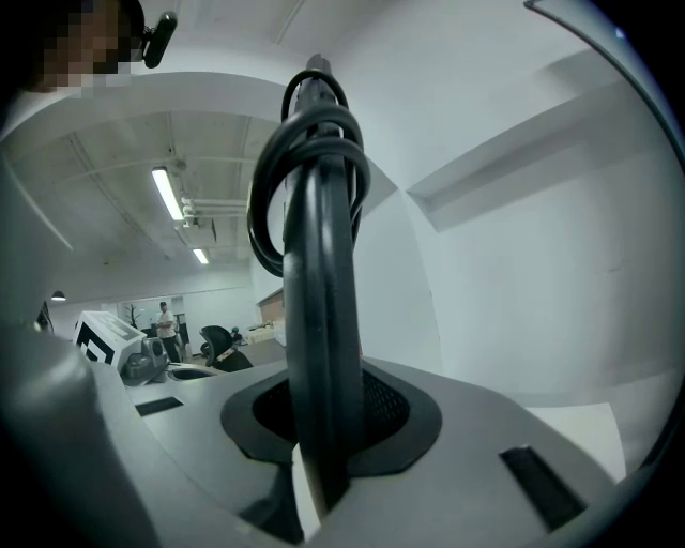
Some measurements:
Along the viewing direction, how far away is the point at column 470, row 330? 51.2 cm
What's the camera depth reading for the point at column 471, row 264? 50.0 cm
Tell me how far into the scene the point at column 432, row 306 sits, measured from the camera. 45.9 cm
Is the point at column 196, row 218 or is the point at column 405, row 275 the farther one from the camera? the point at column 196, row 218
